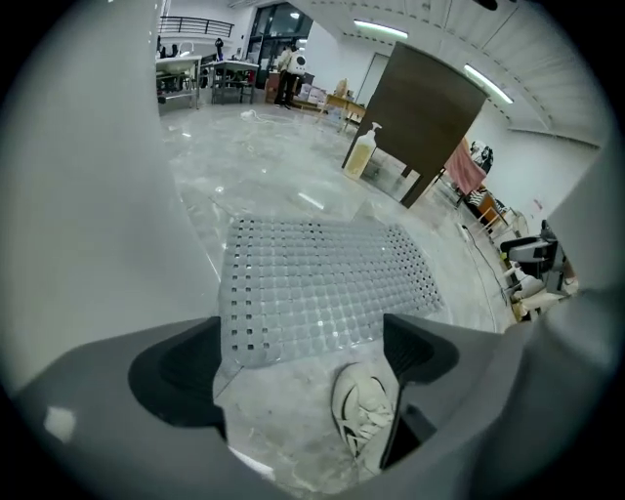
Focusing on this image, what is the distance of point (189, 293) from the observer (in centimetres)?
24.3

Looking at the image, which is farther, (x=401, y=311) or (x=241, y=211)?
(x=241, y=211)

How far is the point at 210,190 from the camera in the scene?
0.43 m

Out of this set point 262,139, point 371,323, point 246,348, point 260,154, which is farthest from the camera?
point 262,139

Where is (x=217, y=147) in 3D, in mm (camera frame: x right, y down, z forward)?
(-502, -539, 628)

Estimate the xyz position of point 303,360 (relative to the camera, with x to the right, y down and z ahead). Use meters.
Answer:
(-0.012, 0.213, 0.234)

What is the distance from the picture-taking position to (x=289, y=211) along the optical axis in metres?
0.46

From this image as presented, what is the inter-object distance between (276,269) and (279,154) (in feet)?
2.24

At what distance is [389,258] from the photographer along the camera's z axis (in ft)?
1.50

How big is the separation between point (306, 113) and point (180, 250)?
11.210 feet

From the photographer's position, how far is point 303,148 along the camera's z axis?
2.832ft

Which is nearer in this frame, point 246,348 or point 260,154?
point 246,348

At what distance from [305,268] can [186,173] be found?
0.61 m

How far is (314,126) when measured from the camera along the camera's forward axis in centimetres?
154.8

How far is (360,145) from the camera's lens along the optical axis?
2.019 ft

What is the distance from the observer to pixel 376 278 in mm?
391

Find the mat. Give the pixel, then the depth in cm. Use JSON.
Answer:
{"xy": [322, 283], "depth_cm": 34.1}

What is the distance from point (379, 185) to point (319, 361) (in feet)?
3.13
